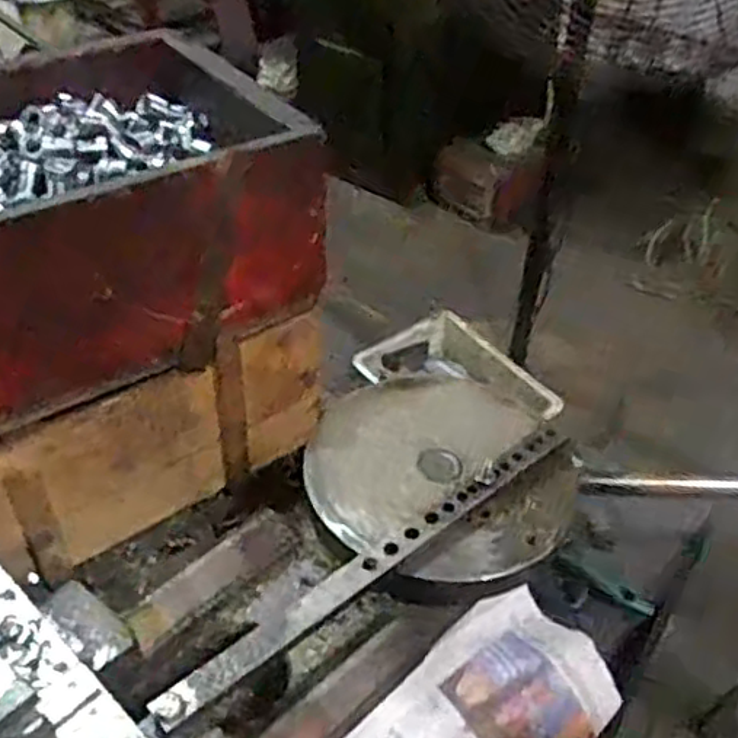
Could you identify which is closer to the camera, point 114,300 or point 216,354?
point 114,300

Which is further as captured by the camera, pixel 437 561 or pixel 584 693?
pixel 584 693

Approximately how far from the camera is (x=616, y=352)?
196.2 centimetres

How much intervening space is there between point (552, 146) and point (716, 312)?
2.784 feet

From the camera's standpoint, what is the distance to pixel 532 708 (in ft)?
1.970

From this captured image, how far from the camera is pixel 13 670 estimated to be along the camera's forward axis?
42.1cm

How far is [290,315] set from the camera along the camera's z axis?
684 millimetres

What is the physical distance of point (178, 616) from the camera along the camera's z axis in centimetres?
54.3

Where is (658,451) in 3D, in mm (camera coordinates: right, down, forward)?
(648, 187, 1924)

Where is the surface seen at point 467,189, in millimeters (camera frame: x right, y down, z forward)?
(278, -504, 2429)

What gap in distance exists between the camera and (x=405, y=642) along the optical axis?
0.532m

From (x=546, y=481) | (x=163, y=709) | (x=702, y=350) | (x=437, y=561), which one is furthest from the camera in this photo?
(x=702, y=350)

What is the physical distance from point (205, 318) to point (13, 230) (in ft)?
0.530

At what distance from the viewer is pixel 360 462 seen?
24.05 inches

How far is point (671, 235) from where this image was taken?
2.403 meters

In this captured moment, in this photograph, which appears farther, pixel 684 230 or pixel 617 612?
pixel 684 230

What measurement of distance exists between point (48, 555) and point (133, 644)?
0.629 feet

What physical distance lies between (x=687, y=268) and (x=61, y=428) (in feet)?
7.046

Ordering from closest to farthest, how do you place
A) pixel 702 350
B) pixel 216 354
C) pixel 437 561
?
pixel 437 561, pixel 216 354, pixel 702 350

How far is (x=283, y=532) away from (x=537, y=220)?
2042mm

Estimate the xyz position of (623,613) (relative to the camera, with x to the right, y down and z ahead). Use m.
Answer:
(0.201, 0.193, 0.674)

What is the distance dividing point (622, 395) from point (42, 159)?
1559 millimetres

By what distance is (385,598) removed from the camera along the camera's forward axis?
21.82 inches
